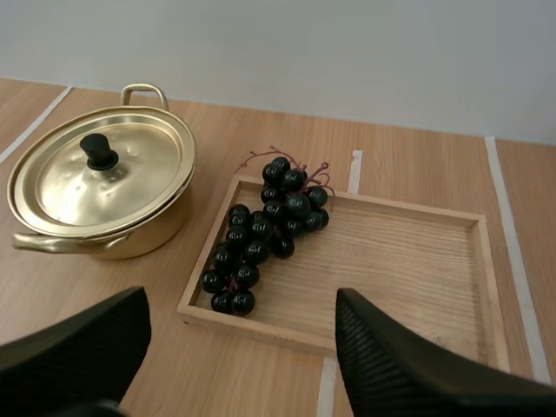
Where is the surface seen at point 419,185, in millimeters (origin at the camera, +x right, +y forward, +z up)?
(159, 385, 30)

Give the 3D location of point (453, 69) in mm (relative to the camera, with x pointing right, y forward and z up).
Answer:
(192, 371, 159)

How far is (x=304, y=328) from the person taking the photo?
0.929 ft

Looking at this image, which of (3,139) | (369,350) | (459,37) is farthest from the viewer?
(3,139)

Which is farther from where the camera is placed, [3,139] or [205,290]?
[3,139]

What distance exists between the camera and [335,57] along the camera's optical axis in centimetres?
39.1

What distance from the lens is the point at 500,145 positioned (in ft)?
1.376

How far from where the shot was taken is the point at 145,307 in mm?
113

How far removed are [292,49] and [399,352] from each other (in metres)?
0.393

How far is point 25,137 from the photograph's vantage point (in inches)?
17.79

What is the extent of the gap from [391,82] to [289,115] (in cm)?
13.8

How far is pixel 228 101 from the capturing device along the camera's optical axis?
0.478 meters

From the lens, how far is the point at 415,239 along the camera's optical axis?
0.332 meters

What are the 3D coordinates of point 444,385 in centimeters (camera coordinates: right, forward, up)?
(2.8, 5.6, -2.9)

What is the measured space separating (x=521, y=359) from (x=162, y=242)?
33.4 centimetres

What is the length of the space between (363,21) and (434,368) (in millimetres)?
374

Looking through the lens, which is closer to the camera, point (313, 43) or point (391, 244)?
point (391, 244)

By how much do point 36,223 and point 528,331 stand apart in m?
0.424

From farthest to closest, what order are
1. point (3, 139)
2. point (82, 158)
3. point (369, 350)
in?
point (3, 139), point (82, 158), point (369, 350)

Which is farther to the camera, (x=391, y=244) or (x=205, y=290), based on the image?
(x=391, y=244)

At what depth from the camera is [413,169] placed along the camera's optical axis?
399 mm

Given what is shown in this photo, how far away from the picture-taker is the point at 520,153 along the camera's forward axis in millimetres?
410

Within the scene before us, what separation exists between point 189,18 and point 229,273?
1.003 feet
